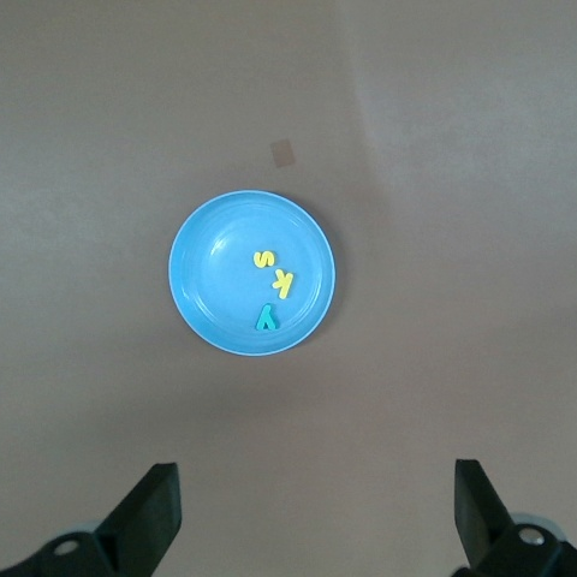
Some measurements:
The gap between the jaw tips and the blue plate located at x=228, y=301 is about 17 inches.
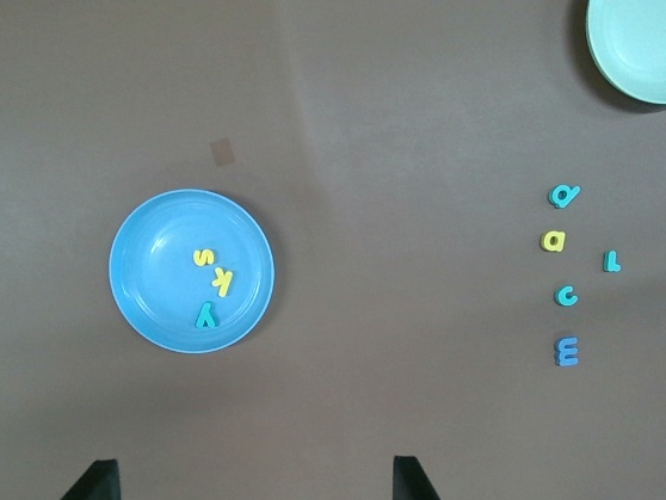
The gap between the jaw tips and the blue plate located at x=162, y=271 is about 17 inches.
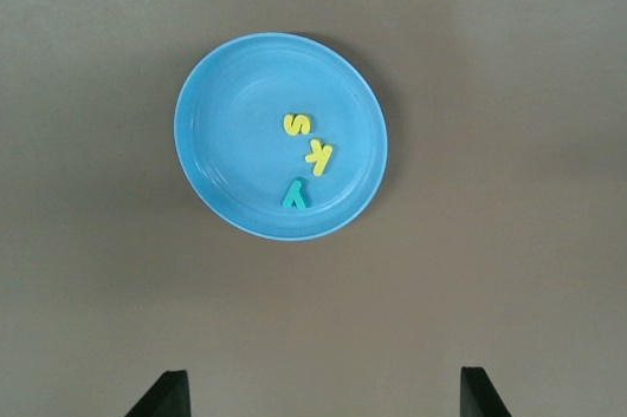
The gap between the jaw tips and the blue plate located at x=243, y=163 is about 13 inches.
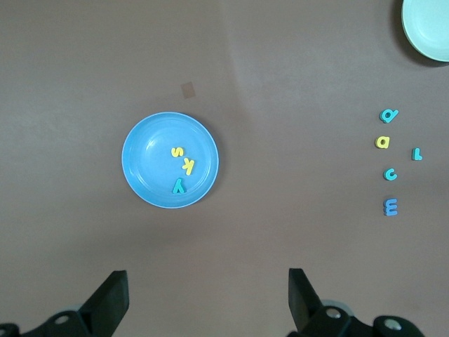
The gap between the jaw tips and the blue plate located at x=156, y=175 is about 17 inches.
